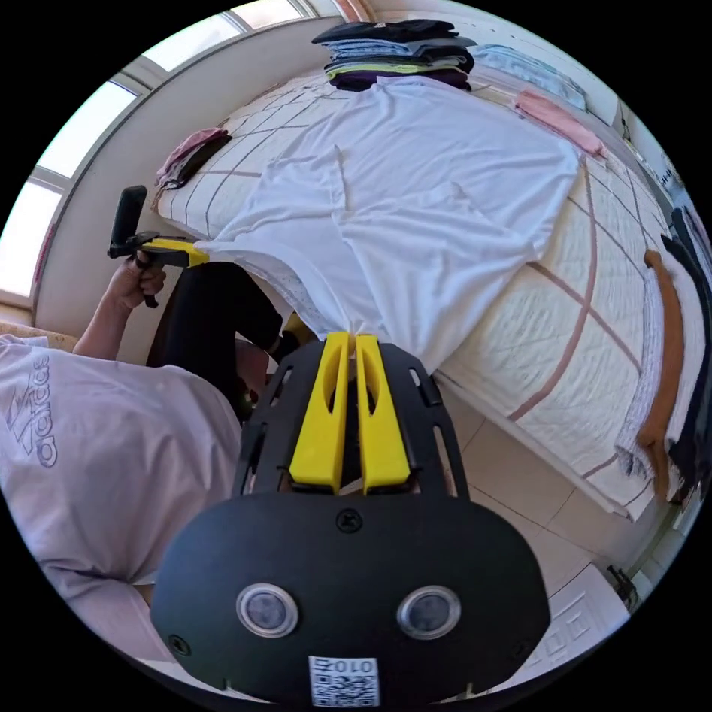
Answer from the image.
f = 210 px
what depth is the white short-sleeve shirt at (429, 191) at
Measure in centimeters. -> 20.1 cm
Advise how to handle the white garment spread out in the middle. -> Grip it gently by its edges and keep it taut so the soft fabric can be folded without wrinkling.
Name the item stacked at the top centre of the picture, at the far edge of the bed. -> It is a pile of folded clothes.
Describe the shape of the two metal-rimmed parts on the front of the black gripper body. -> They are round, like small discs.
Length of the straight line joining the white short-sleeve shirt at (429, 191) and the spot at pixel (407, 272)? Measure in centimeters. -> 11.8 cm
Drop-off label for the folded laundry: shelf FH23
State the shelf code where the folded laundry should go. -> The folded laundry should go to shelf FH23.
